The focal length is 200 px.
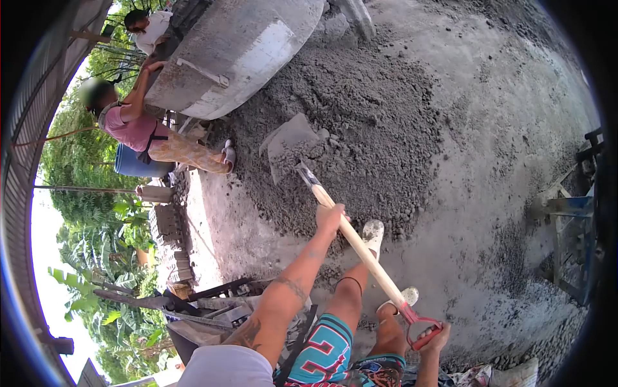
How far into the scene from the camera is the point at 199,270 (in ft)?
7.62

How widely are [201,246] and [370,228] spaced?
2.14 meters

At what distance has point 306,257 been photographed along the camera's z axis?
469 mm

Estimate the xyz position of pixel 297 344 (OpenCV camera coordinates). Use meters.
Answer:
(-0.026, 0.417, 0.470)

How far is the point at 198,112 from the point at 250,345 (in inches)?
46.03

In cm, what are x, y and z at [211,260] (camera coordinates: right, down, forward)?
(-114.0, 71.7, 211.9)

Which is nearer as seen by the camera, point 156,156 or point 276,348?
point 276,348

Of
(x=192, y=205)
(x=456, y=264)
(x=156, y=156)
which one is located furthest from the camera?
(x=192, y=205)

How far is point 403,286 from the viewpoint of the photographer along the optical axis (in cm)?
107.7

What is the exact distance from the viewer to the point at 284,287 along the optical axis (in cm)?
40.4

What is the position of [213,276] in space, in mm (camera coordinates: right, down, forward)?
(-1139, 926, 2132)

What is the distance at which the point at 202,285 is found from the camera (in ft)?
7.58

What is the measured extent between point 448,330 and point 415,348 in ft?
0.39

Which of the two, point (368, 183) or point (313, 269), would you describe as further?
point (368, 183)

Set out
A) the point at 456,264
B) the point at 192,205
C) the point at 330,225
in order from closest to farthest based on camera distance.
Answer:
1. the point at 330,225
2. the point at 456,264
3. the point at 192,205

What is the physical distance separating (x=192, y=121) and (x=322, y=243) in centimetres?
156.3

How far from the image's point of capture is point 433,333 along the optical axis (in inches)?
16.10

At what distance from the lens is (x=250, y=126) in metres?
1.13

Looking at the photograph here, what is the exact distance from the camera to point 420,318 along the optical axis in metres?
0.44

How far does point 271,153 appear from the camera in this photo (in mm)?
763

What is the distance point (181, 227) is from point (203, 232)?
77.1cm

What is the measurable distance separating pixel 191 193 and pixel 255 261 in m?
1.52

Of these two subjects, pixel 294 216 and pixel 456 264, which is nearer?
pixel 456 264
